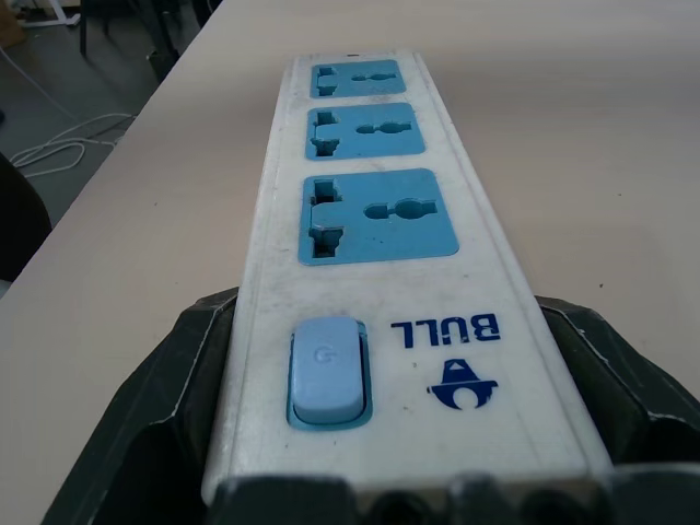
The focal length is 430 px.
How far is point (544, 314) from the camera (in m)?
0.080
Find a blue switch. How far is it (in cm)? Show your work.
Location: (325, 370)
Opposite edges: (329, 317), (329, 429)
Size in the image = 429 - 317 = 112 px
Real size ≈ 1.7 cm
Distance = focal length × real size / size in the image = 430 × 1.7 / 112 = 6.5 cm
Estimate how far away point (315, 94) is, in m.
0.142
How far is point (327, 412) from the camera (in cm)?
6.2
